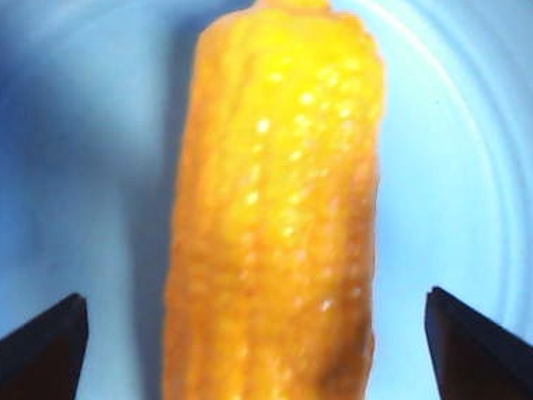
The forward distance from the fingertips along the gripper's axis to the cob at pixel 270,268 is 3 cm.
